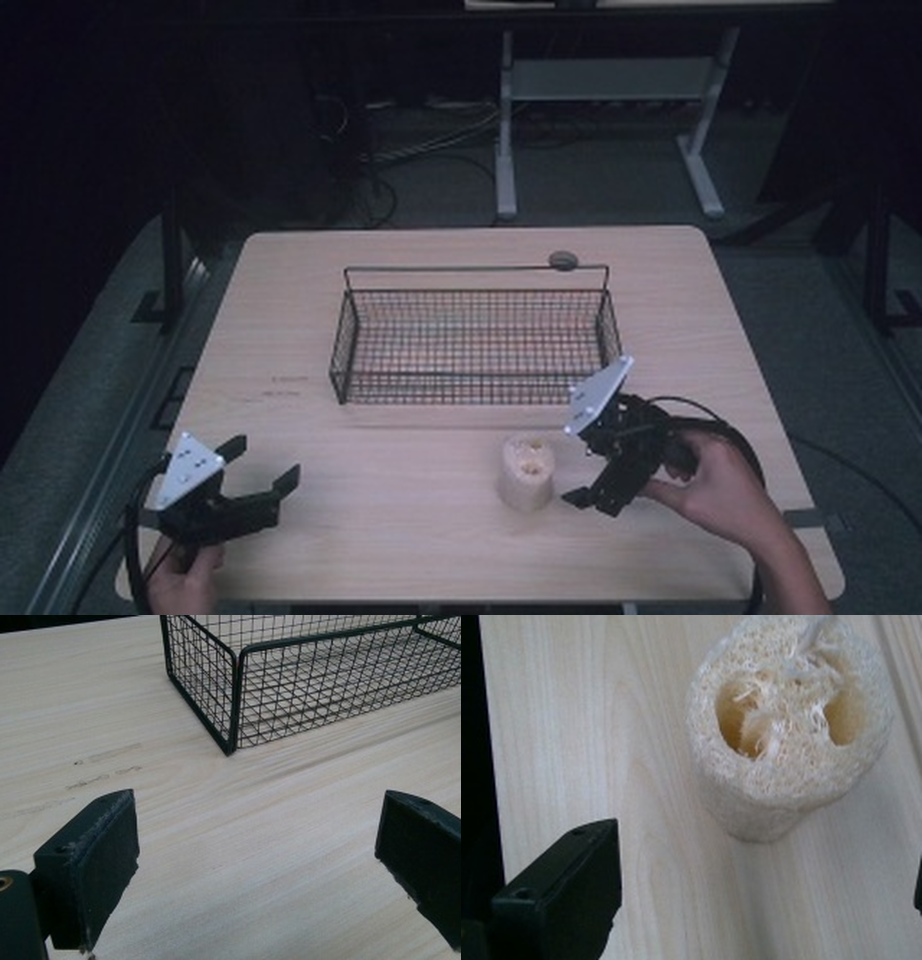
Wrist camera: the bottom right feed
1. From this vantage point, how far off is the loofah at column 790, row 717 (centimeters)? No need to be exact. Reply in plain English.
Along the camera's viewing axis, the loofah at column 790, row 717 is 11 cm out.
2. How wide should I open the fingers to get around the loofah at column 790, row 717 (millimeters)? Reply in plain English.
From the image, the width of the loofah at column 790, row 717 is estimated at 61 mm.
